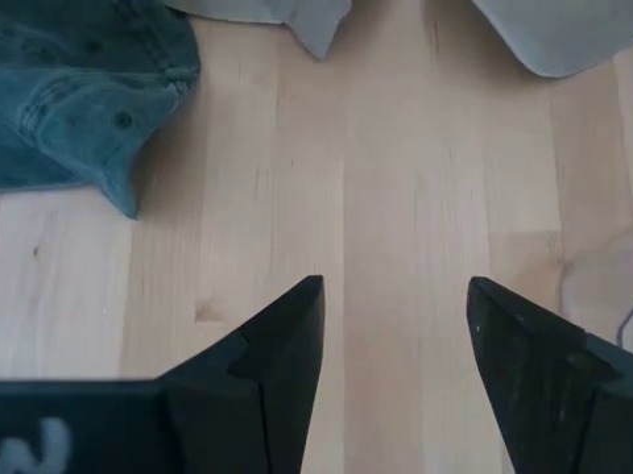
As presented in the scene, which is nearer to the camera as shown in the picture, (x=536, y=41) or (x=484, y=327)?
(x=484, y=327)

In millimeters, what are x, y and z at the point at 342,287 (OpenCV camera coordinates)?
(17, 32, 272)

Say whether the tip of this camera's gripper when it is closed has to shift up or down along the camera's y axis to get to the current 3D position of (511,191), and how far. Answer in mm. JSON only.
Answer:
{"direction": "up", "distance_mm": 49}

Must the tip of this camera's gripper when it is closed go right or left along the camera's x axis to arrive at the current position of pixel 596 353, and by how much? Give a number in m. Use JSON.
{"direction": "right", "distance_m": 0.024}

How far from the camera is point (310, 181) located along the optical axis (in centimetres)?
28.8

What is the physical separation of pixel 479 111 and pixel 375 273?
0.133m

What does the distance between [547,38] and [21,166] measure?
36.0 centimetres

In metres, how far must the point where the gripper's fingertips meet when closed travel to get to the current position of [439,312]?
0.166

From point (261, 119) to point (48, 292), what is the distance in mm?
180

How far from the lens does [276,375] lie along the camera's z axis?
0.216 ft

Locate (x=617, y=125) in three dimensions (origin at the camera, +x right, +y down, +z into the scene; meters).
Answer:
(0.204, -0.076, 0.271)

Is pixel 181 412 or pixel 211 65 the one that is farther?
pixel 211 65

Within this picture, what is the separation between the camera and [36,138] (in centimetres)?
27.6

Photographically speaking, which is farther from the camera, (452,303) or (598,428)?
(452,303)

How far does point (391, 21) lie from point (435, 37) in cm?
3.5

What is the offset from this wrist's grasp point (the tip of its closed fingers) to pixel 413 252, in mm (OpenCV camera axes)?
(42, -9, 163)

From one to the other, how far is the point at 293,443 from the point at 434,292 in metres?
0.199

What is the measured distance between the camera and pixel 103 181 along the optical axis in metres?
0.272

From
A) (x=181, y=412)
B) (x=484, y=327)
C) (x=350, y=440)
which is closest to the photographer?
(x=181, y=412)

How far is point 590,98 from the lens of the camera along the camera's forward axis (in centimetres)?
27.8

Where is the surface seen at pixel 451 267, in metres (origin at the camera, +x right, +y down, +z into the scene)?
(0.086, 0.020, 0.266)

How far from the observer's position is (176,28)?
1.043 ft

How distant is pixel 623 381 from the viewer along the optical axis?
0.186ft

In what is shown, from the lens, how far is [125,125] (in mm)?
269

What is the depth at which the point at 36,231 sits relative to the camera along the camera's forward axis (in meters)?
0.303

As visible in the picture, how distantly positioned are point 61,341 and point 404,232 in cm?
22.9

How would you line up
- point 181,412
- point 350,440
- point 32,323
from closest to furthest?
point 181,412 → point 350,440 → point 32,323
